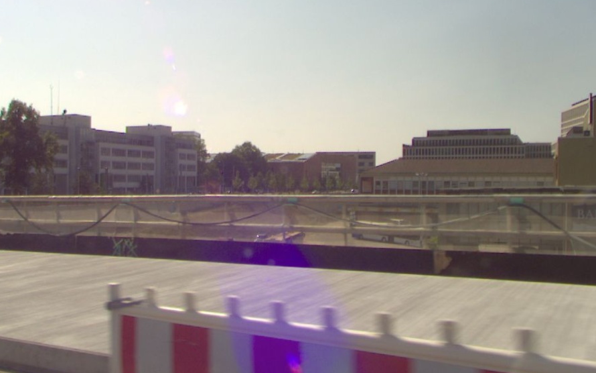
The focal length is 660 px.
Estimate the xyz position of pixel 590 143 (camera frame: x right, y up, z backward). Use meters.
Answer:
(35.11, 5.00, -84.21)

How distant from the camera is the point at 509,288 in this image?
8.61 m

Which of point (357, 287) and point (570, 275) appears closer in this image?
point (357, 287)

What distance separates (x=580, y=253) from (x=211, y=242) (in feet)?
19.6

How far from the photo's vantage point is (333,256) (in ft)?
35.9

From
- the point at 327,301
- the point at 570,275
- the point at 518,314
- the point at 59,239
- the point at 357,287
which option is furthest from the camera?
the point at 59,239

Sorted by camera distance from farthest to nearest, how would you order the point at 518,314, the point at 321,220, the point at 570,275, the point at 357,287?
1. the point at 321,220
2. the point at 570,275
3. the point at 357,287
4. the point at 518,314

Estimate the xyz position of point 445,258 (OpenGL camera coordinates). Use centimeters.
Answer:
(218, -104, -1019)

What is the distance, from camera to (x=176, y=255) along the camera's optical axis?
40.3 feet

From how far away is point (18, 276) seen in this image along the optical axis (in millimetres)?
9739

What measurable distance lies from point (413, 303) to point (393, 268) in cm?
290

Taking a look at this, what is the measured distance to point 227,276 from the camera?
9.52m

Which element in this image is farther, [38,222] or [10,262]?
[38,222]

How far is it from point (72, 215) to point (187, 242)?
3.08 meters

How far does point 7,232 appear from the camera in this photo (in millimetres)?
14539

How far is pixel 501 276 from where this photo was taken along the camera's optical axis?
9778 millimetres

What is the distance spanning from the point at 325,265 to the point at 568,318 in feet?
15.3

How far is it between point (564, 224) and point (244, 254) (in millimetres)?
5106

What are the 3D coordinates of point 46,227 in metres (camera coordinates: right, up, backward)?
(-5.53, -0.85, -13.90)

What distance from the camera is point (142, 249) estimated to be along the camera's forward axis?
12.7 m

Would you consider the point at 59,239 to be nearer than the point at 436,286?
No

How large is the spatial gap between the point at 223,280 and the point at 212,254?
2.71 metres

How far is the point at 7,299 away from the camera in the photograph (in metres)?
7.80
